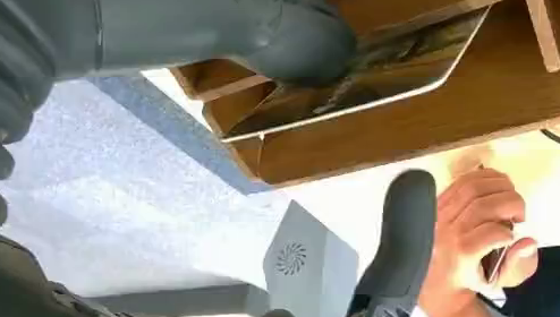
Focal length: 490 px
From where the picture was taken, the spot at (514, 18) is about 13.4cm away.
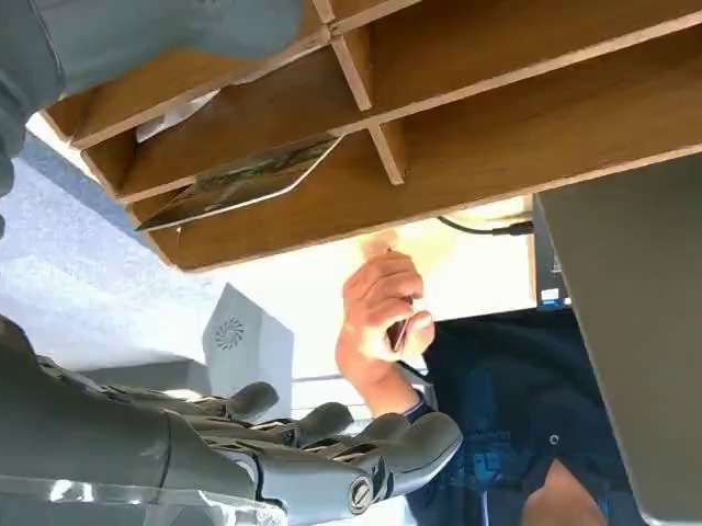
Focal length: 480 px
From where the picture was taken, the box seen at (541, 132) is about 14.4cm away.
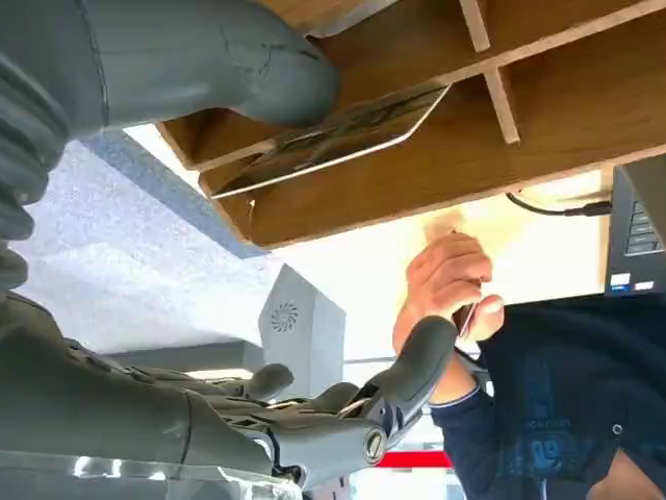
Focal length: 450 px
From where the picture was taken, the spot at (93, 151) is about 158.1cm away.
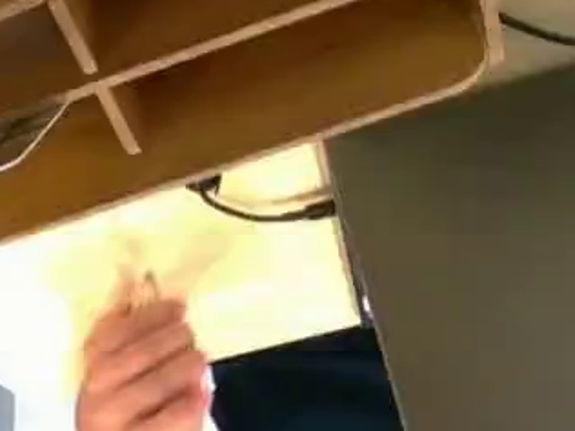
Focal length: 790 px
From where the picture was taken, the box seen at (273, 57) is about 23.3cm away.
